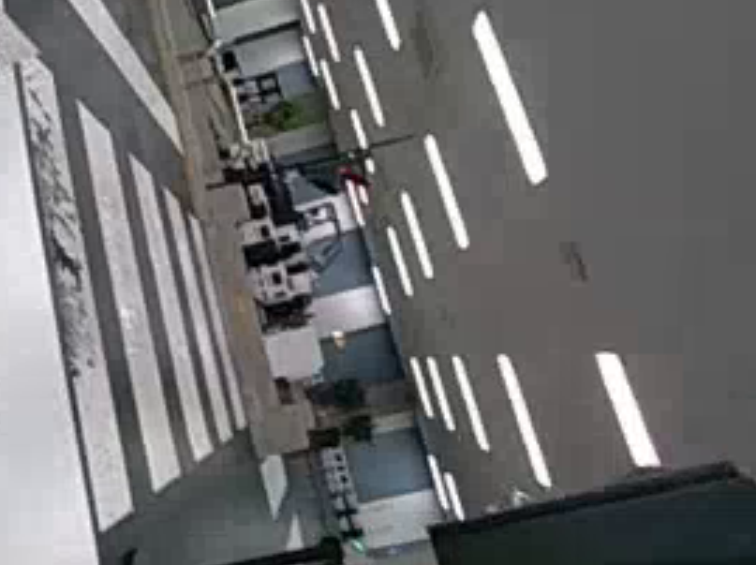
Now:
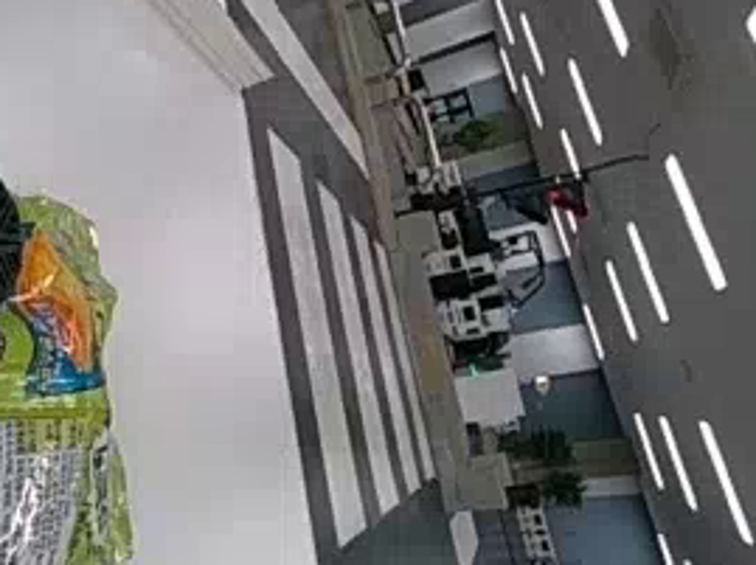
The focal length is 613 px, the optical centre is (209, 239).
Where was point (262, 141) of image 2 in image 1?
[72, 115]
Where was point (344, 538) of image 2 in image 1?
[159, 484]
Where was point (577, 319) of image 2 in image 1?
[368, 280]
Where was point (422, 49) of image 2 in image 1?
[235, 31]
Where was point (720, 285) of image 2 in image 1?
[464, 244]
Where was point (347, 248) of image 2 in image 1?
[160, 218]
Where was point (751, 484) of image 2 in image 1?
[486, 403]
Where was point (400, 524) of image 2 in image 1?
[213, 469]
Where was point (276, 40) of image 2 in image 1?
[87, 15]
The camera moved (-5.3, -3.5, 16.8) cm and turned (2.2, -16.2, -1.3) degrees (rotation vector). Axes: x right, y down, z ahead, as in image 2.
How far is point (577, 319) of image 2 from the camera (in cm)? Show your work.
Same point in image 1: (368, 280)
Lens distortion: small
Corrected for the turn = (368, 280) rotated by (-2.2, 16.2, 1.3) degrees = (573, 317)
Shift in x = 573 − 577 = -4 px, too small to triangulate
Depth ≈ 1339.7 cm
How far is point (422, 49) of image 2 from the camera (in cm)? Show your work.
Same point in image 1: (235, 31)
Lens distortion: small
Corrected for the turn = (235, 31) rotated by (-2.2, 16.2, 1.3) degrees = (419, 49)
Shift in x = 419 − 422 = -3 px, too small to triangulate
Depth ≈ 1392.6 cm
